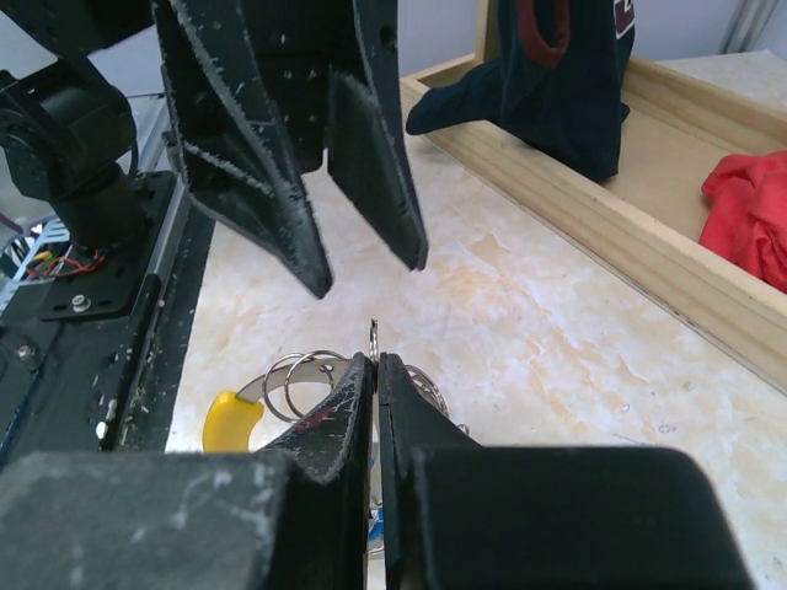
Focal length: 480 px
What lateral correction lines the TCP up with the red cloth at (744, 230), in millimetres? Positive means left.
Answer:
-251
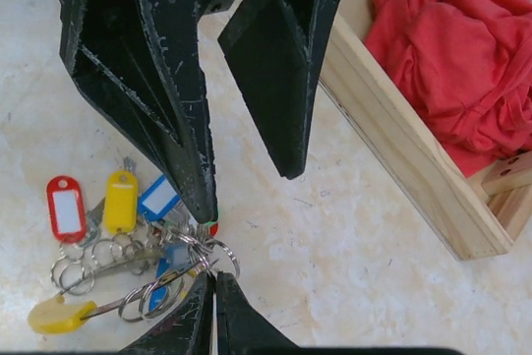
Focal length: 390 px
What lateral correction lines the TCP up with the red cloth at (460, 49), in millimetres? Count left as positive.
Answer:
-211
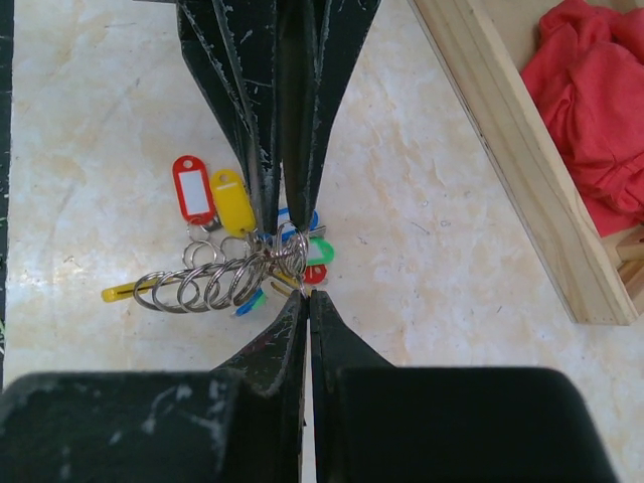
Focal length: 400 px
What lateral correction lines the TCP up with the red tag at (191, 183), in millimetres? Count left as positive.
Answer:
+84
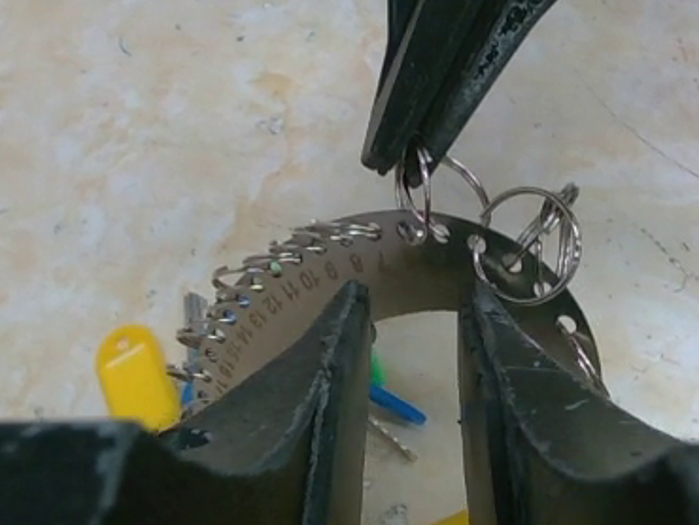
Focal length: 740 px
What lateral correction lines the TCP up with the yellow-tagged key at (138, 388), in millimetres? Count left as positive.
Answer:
+93
